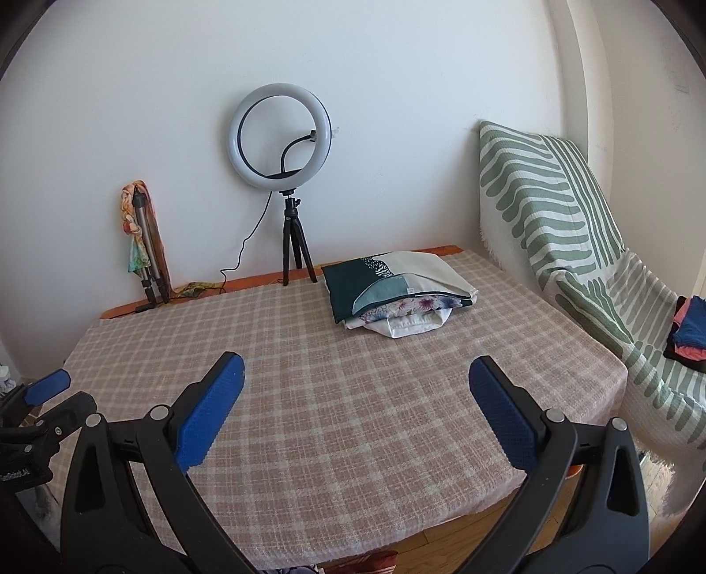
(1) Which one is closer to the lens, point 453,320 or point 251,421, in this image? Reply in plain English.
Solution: I'd say point 251,421.
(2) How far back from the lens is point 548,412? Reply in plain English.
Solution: Roughly 6.0 centimetres.
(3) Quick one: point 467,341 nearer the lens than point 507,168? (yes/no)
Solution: Yes.
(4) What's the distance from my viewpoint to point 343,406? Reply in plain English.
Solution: Approximately 32.8 centimetres.
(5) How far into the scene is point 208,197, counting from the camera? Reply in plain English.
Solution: It's roughly 58.6 centimetres from the lens.
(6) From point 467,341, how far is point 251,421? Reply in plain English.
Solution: Approximately 35.4 centimetres.
